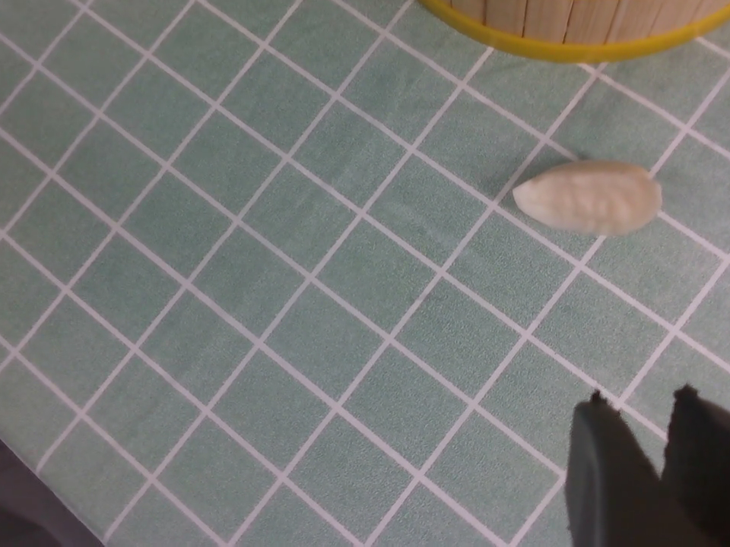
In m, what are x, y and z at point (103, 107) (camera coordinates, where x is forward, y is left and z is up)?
(0.367, 0.137, 0.087)

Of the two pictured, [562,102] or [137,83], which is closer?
[562,102]

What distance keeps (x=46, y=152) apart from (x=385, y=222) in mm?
184

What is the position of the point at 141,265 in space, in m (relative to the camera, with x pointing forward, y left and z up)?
(0.346, 0.112, 0.004)

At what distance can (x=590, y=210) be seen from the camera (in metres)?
0.31

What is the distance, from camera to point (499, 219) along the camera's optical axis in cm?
32.5

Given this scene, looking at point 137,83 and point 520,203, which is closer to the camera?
point 520,203

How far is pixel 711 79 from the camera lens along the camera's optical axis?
32.3 centimetres

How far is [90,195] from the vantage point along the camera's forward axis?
1.173ft

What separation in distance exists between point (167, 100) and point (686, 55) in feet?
0.84

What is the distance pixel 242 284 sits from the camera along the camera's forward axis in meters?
0.34

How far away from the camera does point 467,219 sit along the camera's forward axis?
327 mm

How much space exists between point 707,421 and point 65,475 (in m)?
0.31

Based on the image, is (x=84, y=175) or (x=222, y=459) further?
(x=84, y=175)

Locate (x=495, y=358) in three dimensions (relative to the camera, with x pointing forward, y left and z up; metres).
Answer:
(0.312, -0.059, -0.039)

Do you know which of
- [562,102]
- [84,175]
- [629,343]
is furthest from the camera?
[84,175]

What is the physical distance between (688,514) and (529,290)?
0.726ft

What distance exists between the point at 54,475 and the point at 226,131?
7.39 inches

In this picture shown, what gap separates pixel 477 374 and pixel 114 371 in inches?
6.87

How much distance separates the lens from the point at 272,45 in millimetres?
360

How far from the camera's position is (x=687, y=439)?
3.89 inches

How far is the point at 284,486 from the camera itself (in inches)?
12.36

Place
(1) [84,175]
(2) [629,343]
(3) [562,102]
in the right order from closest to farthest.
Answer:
(2) [629,343]
(3) [562,102]
(1) [84,175]
